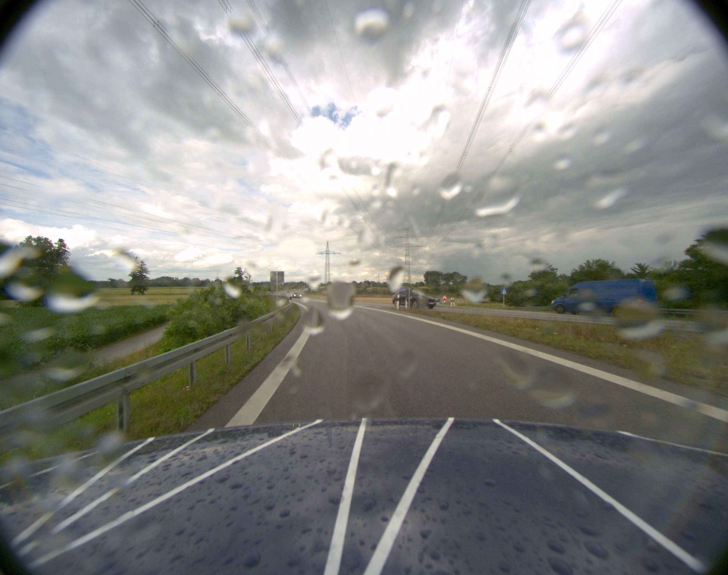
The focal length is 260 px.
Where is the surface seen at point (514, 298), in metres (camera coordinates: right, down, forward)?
(30.25, 1.57, 51.87)

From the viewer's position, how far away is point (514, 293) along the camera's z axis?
53113 mm

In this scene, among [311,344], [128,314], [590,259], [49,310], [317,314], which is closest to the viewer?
[311,344]

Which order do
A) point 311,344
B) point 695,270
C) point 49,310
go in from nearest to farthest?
point 311,344, point 695,270, point 49,310

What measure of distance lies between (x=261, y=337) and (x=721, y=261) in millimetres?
36076

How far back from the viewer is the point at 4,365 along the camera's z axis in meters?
16.1

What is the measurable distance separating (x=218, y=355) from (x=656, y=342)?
1154 centimetres

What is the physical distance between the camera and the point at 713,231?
1000 inches

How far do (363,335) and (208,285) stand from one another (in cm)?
864

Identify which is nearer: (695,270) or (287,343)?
(287,343)

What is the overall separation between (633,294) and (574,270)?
70.4m

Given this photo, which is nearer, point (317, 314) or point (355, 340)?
point (355, 340)

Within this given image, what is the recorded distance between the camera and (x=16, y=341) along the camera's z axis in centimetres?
1975

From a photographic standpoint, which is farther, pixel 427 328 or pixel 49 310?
pixel 49 310

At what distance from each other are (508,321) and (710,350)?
17.3ft

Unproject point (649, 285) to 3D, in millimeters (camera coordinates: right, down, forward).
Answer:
(17956, -307, 16136)

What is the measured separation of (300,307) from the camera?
905 inches

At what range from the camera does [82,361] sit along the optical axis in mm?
13569

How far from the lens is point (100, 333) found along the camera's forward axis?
78.0ft

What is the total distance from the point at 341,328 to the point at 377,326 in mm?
1483

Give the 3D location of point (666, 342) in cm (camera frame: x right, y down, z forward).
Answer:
(864, 148, 734)

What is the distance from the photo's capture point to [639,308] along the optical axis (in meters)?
16.7

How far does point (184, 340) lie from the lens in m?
8.74
